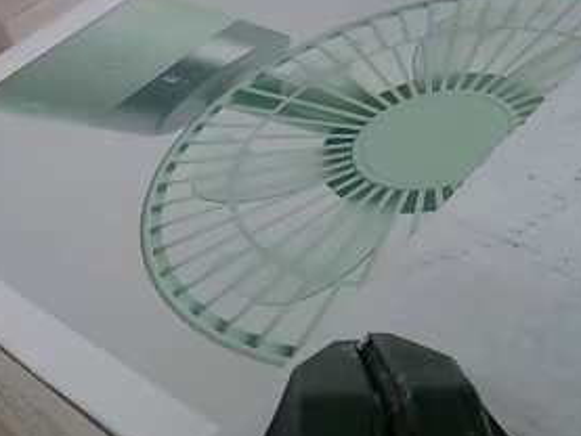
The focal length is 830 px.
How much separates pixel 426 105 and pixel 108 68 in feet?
0.311

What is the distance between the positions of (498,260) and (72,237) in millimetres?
82

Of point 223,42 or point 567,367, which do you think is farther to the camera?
point 223,42

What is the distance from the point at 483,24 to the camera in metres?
0.177

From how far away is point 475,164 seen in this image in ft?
0.465

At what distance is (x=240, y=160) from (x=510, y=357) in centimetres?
7.5

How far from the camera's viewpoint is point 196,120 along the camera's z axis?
182 mm

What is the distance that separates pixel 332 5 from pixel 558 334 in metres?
0.120

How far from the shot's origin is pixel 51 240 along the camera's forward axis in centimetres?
16.2

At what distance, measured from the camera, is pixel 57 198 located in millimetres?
174

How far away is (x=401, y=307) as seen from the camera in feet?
0.393

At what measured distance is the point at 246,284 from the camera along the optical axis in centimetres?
13.3

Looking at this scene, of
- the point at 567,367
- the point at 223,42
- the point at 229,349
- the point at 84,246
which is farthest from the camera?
the point at 223,42

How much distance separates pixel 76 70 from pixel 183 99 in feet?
0.155

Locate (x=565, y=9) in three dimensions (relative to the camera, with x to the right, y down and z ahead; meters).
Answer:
(0.057, -0.042, 0.172)

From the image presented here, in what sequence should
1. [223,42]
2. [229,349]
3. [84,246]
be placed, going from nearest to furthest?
[229,349] → [84,246] → [223,42]

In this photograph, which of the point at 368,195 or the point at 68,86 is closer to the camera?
the point at 368,195

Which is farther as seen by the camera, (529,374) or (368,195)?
(368,195)

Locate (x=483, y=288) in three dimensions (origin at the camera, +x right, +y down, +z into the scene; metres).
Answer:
(0.028, 0.010, 0.118)

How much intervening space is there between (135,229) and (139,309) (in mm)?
23

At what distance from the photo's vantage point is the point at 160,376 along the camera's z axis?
12.3cm

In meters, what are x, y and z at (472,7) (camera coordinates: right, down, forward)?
(0.040, -0.045, 0.183)

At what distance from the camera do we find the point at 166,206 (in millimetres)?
158
